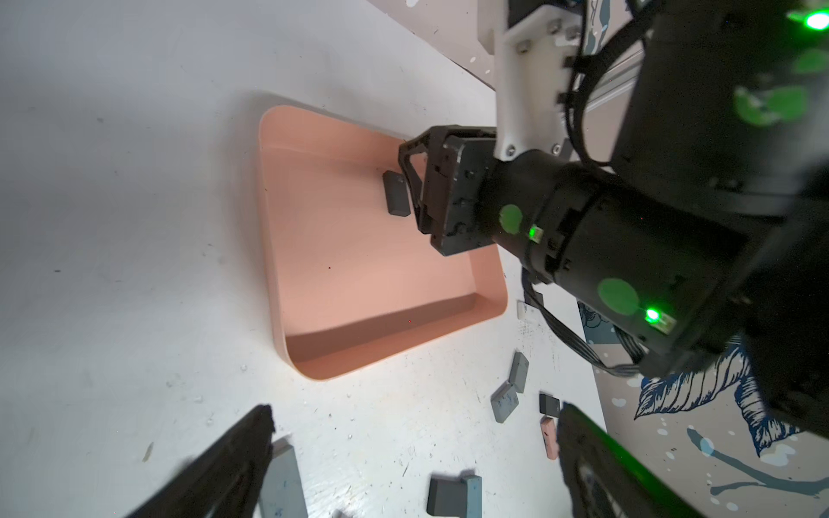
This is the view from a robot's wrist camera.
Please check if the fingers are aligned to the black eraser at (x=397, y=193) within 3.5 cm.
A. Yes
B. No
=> A. Yes
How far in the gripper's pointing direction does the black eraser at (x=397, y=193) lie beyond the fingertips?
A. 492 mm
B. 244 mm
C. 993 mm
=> B. 244 mm
